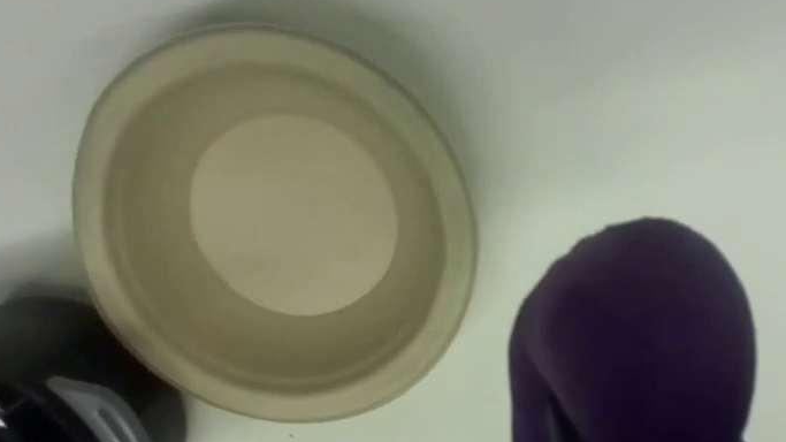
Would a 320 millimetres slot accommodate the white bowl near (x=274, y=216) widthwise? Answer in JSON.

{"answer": true}

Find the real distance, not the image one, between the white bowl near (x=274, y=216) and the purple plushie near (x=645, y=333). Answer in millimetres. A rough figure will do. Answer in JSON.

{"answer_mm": 242}

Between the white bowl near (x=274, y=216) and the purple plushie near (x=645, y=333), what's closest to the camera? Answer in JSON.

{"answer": "purple plushie"}

